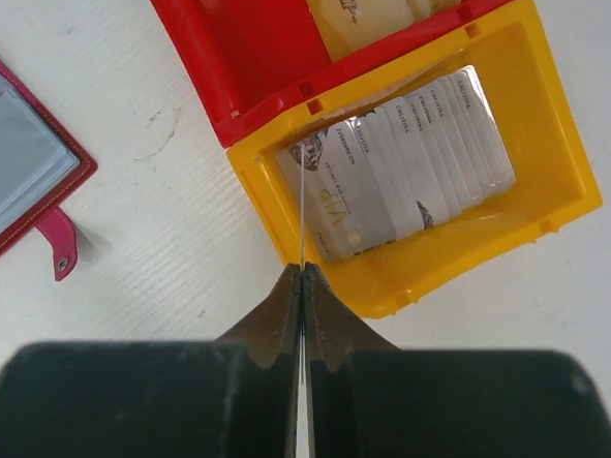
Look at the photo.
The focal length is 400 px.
Input: What depth does the camera see point (x=188, y=308) at?
(A) 578 millimetres
(B) 293 millimetres
(C) 148 millimetres
Output: B
Input: What's the depth to point (x=107, y=310)?
(A) 605 millimetres
(B) 290 millimetres
(C) 1264 millimetres
(D) 2641 millimetres
Output: B
Input: Estimate how far from the lens point (x=326, y=154) is.
(A) 125 millimetres
(B) 265 millimetres
(C) 565 millimetres
(D) 1204 millimetres
Output: B
